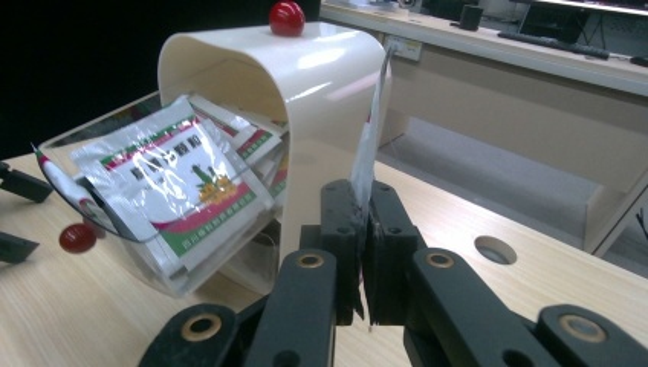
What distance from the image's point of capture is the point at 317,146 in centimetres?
22.6

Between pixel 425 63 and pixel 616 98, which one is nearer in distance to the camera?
pixel 616 98

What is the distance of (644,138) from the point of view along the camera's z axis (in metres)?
1.169

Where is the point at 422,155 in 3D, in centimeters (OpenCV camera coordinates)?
(59.5, -16.8, 199.4)

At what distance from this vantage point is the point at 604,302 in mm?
350

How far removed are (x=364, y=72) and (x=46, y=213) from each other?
362 mm

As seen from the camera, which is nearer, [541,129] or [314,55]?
[314,55]

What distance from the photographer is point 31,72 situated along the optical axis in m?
0.623

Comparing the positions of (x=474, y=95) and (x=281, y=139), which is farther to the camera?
(x=474, y=95)

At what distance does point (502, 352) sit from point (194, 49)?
0.848 feet

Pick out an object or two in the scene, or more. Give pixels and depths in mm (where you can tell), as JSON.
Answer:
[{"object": "box", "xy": [306, 69], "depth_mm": 209}, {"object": "held sachet", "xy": [372, 130]}]

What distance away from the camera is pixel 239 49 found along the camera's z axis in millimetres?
193

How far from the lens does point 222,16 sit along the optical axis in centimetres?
89.8

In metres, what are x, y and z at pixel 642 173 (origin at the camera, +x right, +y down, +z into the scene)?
(1.168, -0.035, 1.209)

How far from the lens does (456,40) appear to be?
134.8cm

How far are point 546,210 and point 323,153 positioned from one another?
1.799 meters

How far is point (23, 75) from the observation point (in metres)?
0.615

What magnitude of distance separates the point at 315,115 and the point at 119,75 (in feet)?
2.418
